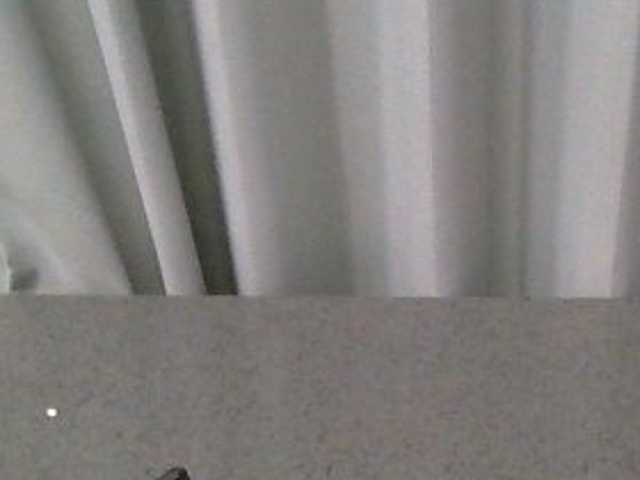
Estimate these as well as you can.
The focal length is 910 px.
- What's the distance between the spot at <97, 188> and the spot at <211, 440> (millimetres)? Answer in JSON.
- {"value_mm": 239}
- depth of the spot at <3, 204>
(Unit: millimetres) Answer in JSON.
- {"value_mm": 710}
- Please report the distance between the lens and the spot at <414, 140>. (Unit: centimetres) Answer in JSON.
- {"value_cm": 65.0}
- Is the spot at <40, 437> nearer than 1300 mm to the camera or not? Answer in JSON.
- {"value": true}
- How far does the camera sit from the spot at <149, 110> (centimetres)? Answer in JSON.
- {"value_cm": 65.8}
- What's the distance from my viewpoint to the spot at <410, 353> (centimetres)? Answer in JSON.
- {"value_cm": 62.8}
